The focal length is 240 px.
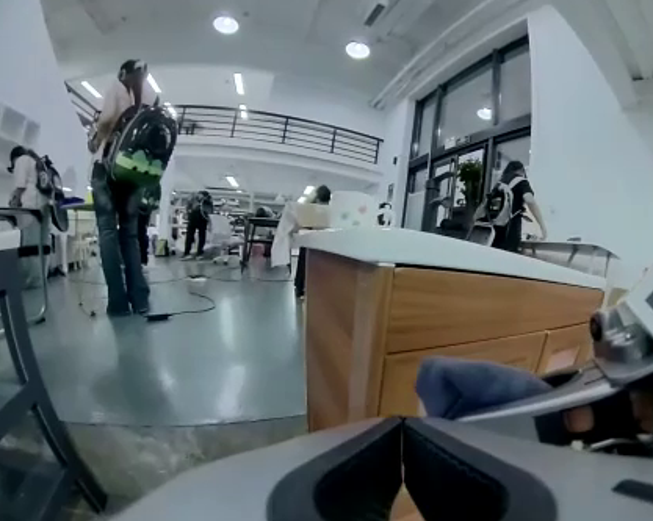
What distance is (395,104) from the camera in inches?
222.41

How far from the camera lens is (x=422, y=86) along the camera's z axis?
4676 millimetres

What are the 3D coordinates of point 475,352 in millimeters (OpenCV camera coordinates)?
(150, 93, 197)

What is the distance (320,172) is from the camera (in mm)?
6002

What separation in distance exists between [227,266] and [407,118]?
5.101 metres

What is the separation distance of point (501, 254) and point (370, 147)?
671.7 centimetres

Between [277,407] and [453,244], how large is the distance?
0.674 metres

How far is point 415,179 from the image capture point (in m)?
5.170

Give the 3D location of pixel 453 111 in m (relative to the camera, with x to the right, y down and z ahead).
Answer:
(2.325, -3.143, 4.070)

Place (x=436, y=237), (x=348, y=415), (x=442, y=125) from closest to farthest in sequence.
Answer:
(x=436, y=237)
(x=348, y=415)
(x=442, y=125)

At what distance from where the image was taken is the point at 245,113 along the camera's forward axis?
17.828 ft

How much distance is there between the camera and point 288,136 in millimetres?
5714

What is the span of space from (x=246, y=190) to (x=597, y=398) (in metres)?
6.250

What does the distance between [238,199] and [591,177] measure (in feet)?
20.335

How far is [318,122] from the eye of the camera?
5.775 meters

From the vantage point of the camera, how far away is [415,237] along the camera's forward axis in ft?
0.551

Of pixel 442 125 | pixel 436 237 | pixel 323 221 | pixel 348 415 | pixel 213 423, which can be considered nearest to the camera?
pixel 436 237

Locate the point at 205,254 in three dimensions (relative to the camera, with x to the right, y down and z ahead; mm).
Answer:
(-2181, -157, 4345)

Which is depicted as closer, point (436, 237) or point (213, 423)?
point (436, 237)

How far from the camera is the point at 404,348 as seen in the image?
17.5 cm

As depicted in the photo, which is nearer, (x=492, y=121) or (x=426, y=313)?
(x=426, y=313)

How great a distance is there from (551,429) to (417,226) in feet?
17.337

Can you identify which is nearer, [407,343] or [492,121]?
[407,343]
